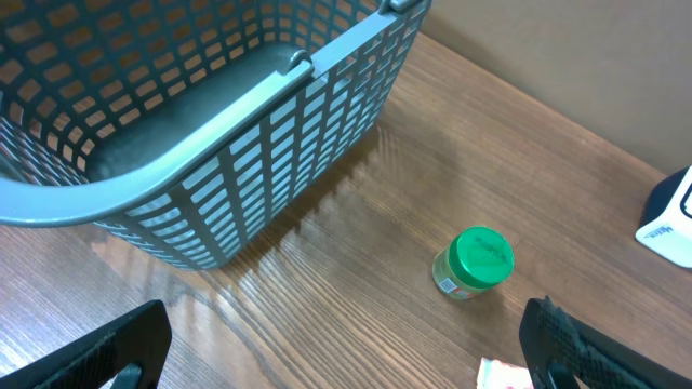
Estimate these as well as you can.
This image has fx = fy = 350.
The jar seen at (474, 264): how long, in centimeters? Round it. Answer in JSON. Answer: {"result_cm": 10}
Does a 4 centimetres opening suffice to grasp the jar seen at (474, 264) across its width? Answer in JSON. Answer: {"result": false}
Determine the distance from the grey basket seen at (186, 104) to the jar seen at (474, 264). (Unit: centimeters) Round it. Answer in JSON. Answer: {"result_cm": 44}
